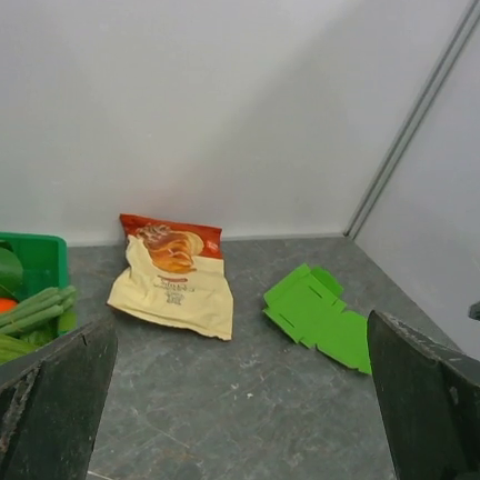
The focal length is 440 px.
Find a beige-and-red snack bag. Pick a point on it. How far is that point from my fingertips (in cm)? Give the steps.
Where the fingertips would meet: pixel (239, 324), depth ≈ 14.9 cm
Beige-and-red snack bag: pixel (175, 286), depth ≈ 68.5 cm
Forward = object depth − fingertip depth = 68.5 − 14.9 = 53.6 cm
Right of the fingertips ≈ -11.0 cm
Down from the fingertips ≈ 0.9 cm
Total distance = √(forward² + right² + down²) = √(53.6² + (-11.0)² + 0.9²) = 54.7 cm
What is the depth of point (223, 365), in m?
0.638
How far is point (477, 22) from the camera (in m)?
0.842
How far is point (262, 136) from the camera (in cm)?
81.2
